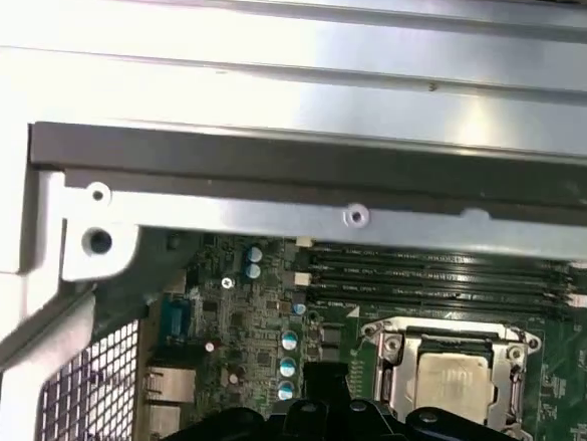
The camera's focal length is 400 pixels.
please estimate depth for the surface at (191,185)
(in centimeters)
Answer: About 7.7 centimeters.
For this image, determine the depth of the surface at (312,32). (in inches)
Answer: About 9.7 inches.
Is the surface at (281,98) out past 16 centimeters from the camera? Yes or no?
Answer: Yes.
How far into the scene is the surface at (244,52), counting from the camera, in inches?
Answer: About 9.7 inches.
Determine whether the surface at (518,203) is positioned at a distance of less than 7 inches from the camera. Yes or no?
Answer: Yes.
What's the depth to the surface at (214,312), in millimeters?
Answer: About 225 millimeters.
